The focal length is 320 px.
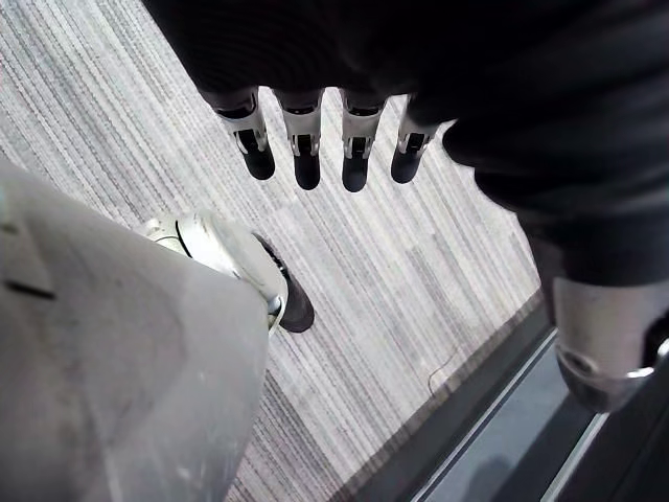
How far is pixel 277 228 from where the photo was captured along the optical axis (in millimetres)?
525

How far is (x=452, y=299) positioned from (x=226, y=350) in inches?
23.91

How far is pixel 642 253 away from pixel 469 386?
24.38 inches

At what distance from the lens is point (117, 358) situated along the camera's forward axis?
0.064m

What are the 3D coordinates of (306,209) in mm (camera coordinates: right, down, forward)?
(-63, -88, 549)

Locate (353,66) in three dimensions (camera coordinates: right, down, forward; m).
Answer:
(0.002, -0.041, 0.068)

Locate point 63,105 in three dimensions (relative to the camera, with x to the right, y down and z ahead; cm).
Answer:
(-37.8, -21.0, 42.8)

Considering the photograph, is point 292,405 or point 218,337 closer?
point 218,337

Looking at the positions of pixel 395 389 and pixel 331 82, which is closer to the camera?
pixel 331 82

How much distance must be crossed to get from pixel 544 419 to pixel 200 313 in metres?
0.645

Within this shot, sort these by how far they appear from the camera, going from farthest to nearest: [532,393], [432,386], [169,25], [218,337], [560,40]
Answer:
1. [432,386]
2. [532,393]
3. [218,337]
4. [169,25]
5. [560,40]

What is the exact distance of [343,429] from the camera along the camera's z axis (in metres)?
0.534

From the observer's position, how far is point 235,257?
0.617ft

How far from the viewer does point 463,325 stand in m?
0.656

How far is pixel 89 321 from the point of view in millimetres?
62

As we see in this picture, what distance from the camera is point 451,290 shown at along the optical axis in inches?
25.71

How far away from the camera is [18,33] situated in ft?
1.363

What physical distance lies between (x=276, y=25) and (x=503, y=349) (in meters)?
0.716

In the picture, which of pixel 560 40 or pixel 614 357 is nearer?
pixel 560 40

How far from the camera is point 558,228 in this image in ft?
0.218

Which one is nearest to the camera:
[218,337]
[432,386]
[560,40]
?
[560,40]

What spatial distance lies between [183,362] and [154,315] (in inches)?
0.55

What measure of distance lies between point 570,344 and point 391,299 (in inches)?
20.23
